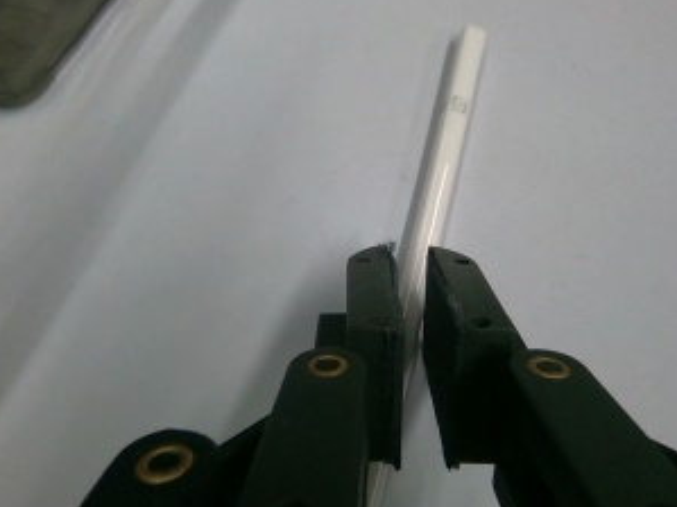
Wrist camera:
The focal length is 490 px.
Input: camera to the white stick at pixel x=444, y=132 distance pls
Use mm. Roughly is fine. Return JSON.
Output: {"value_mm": 134}
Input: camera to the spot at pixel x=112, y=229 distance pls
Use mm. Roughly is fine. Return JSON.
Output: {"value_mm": 118}
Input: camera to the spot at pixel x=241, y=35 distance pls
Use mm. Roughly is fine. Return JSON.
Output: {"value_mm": 144}
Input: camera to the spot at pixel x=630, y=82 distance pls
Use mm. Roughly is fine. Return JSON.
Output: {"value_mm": 152}
